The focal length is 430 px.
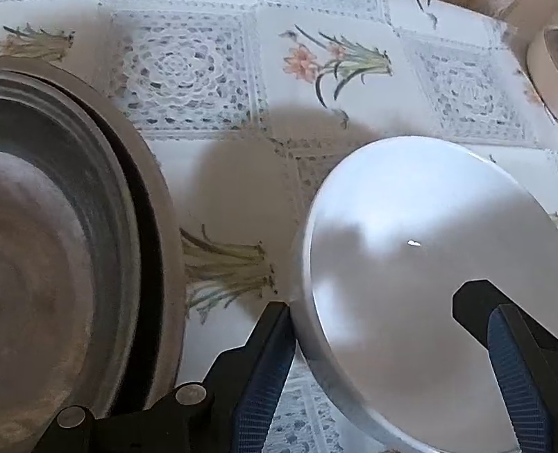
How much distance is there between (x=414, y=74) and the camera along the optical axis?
0.263m

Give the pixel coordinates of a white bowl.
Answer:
[431,229]

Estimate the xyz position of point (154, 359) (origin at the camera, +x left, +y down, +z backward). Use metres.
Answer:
(0.037, 0.037, -0.115)

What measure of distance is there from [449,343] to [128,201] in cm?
12.8

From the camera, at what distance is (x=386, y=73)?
255 mm

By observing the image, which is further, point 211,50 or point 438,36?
point 438,36

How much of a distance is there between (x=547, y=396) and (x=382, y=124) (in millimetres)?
193

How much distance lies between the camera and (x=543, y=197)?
247mm

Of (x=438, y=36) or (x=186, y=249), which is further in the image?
(x=438, y=36)

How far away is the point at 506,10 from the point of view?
52.2 cm

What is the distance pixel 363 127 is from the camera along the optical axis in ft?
0.754

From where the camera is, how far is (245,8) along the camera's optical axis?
0.245m

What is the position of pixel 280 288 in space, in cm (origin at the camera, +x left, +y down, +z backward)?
(0.0, 2.6, -18.1)

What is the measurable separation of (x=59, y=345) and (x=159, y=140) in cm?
10.2

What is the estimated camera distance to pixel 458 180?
0.157 m

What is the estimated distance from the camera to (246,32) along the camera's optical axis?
23.8cm

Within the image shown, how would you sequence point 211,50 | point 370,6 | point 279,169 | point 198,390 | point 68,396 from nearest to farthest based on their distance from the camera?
point 198,390
point 68,396
point 279,169
point 211,50
point 370,6

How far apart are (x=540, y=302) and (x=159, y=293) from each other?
13.6cm
